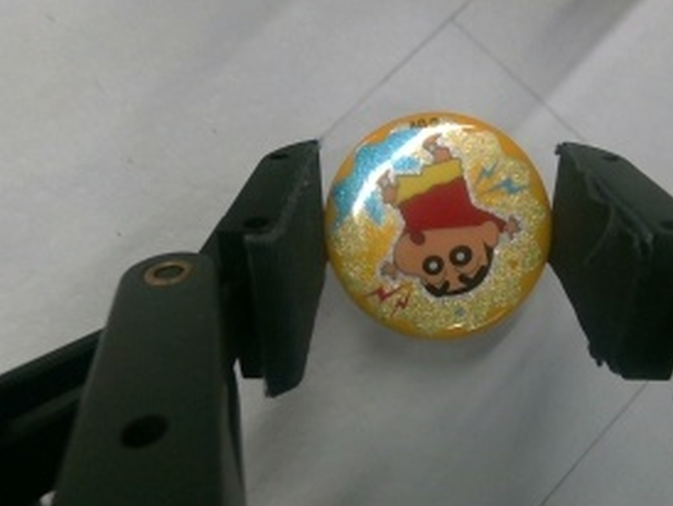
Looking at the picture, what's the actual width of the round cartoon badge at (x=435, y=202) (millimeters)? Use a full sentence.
The true width of the round cartoon badge at (x=435, y=202) is 40 mm.
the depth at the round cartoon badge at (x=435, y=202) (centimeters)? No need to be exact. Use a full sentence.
The camera is separated from the round cartoon badge at (x=435, y=202) by 9 cm.
